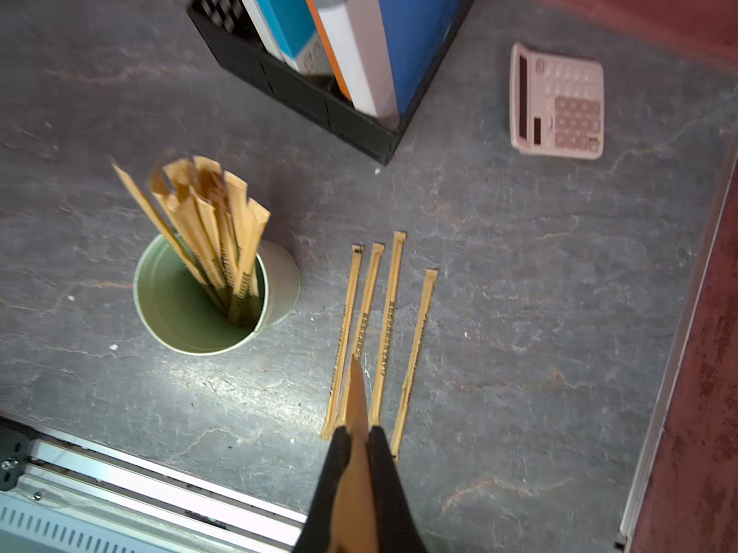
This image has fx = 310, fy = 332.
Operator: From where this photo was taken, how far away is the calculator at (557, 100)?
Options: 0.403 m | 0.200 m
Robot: 0.403 m
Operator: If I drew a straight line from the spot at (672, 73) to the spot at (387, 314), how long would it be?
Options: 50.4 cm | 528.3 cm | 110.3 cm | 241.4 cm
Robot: 50.4 cm
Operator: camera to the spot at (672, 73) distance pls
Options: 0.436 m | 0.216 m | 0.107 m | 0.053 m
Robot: 0.436 m
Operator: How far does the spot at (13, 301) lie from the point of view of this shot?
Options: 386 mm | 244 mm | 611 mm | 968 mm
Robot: 386 mm
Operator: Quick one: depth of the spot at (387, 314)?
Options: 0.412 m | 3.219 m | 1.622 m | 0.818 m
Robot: 0.412 m
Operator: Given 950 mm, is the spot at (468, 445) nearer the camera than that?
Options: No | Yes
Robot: Yes
